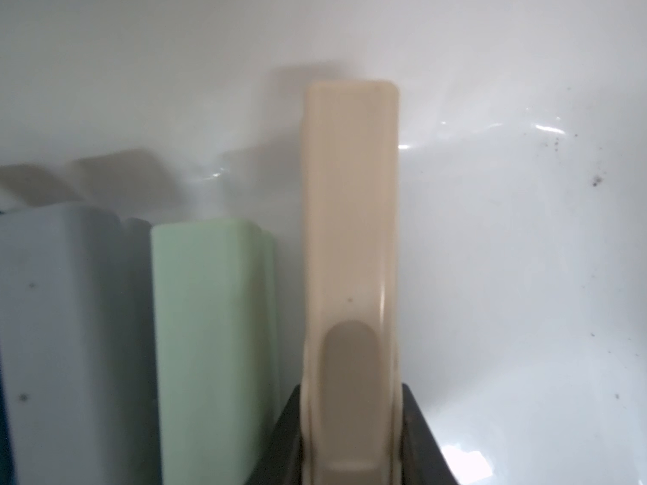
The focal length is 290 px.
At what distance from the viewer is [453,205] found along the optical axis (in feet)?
0.349

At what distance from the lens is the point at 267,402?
0.085 metres

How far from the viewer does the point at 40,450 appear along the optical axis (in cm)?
7.9

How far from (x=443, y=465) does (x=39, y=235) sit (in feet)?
0.371

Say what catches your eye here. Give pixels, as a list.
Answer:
- beige pruning pliers [349, 249]

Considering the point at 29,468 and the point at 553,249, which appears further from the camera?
the point at 553,249

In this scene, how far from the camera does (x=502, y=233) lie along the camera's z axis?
105mm

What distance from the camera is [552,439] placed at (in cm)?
10.2

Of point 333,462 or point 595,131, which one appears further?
point 595,131

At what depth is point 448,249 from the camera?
107mm

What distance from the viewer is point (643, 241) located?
9.9cm

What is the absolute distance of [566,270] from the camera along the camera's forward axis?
10.2 cm

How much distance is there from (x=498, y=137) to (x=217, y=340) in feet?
0.377

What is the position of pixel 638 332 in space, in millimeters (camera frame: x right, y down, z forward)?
(121, 32, 99)

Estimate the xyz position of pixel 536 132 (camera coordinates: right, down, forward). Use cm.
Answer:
(8.2, -3.9, 10.1)

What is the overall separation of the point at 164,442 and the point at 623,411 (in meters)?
0.156

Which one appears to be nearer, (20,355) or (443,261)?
(20,355)
